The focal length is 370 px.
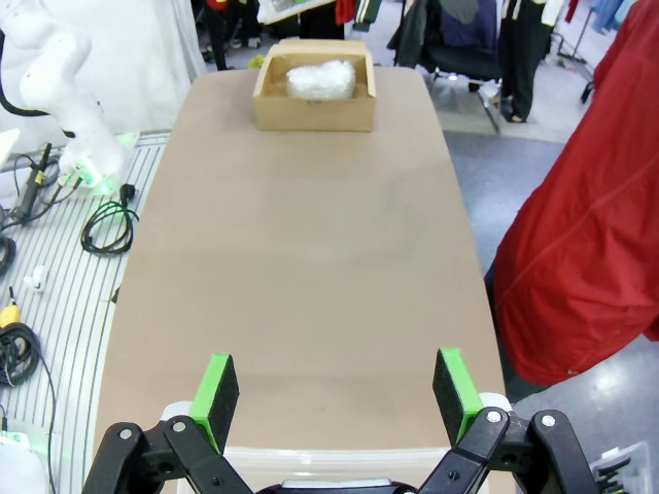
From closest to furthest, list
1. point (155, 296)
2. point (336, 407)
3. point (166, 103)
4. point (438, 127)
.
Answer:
1. point (336, 407)
2. point (155, 296)
3. point (438, 127)
4. point (166, 103)

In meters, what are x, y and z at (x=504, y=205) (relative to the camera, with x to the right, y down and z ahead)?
(0.919, -0.265, 1.834)

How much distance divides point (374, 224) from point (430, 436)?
349 mm

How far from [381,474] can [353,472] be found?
36 millimetres

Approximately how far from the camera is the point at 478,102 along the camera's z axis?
233.5 cm

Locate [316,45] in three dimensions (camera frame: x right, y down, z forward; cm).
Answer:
(-3.3, -51.1, 81.8)

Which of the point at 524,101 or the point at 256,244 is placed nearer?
the point at 256,244

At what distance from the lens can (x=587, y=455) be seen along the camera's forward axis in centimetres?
116.7

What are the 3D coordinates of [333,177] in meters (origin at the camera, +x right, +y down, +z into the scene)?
(0.005, -0.144, 0.686)

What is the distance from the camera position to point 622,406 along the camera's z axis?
49.79 inches

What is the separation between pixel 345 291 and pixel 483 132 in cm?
202.2

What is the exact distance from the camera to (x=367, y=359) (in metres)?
0.51

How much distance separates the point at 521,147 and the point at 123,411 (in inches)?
94.71

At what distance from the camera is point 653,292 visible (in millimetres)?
373

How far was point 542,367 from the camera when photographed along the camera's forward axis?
1.952 feet

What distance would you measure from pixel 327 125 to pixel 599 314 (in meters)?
0.61

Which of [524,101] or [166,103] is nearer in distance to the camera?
[166,103]

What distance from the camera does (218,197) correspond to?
66.1 centimetres

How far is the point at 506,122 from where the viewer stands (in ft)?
7.28

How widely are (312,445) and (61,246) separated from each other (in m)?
0.77

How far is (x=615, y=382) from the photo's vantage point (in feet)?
4.36

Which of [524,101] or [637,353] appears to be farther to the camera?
[524,101]

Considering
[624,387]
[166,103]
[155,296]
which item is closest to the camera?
[155,296]
